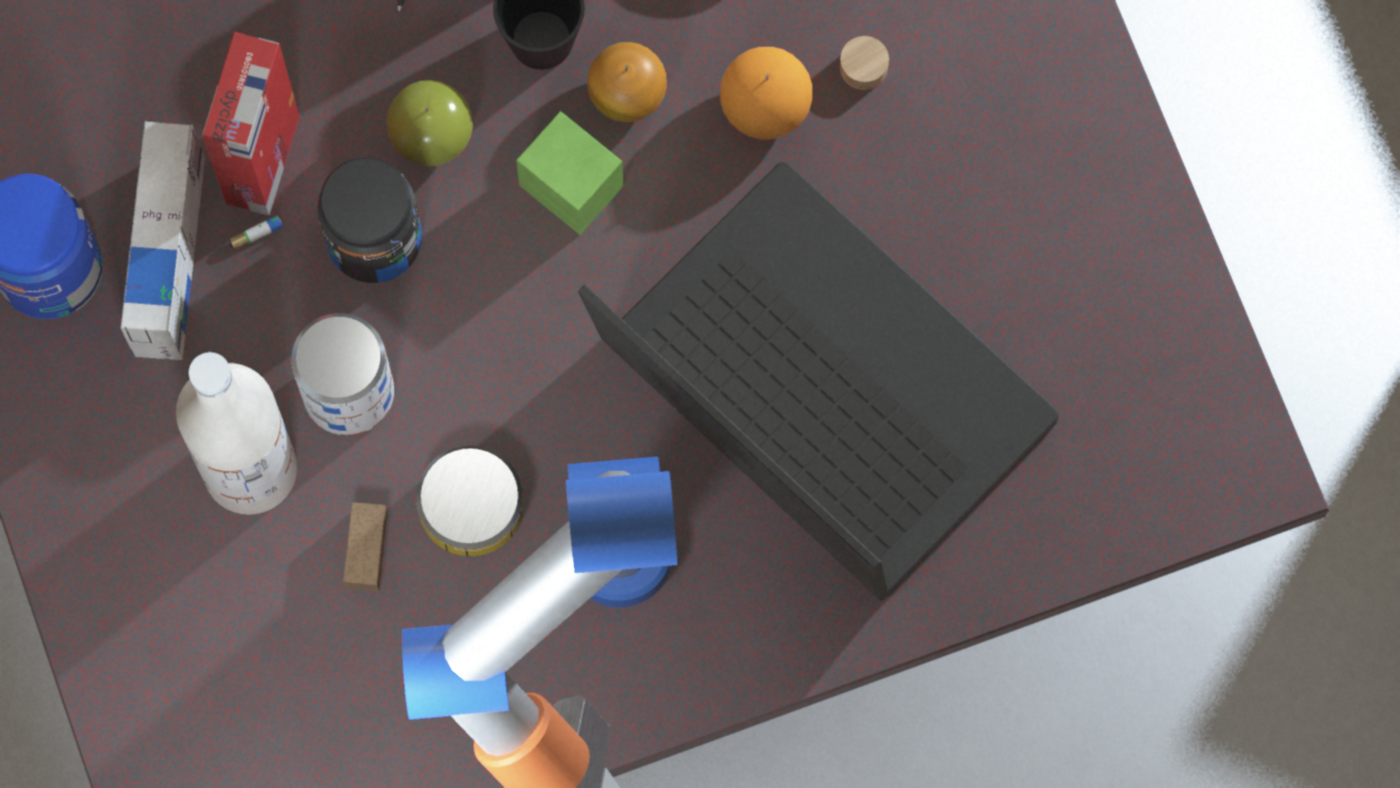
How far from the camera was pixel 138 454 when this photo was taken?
10.989 ft

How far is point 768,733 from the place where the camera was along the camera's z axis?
4.10m

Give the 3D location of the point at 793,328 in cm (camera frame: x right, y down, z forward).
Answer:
(7.6, -5.3, 336.6)

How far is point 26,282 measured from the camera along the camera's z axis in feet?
10.73

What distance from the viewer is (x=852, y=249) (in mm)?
3384

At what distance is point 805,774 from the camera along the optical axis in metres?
4.09

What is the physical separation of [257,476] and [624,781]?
951mm

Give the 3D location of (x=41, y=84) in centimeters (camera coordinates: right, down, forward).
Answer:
(-54.5, -25.6, 342.9)

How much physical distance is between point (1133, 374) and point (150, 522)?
804 mm

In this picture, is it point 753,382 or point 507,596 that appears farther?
point 753,382

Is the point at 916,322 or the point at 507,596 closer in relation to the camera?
the point at 507,596

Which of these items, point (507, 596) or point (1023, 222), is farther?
point (1023, 222)

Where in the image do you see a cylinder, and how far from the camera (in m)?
[864,62], 3.416 m

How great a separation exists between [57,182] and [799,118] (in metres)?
0.61

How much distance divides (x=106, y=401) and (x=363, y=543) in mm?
248

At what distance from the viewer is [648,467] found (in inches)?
122.79

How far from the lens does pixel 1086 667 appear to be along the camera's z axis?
4117 mm

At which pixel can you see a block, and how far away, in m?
[570,173], 3.340 m

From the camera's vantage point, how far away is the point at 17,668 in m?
4.11
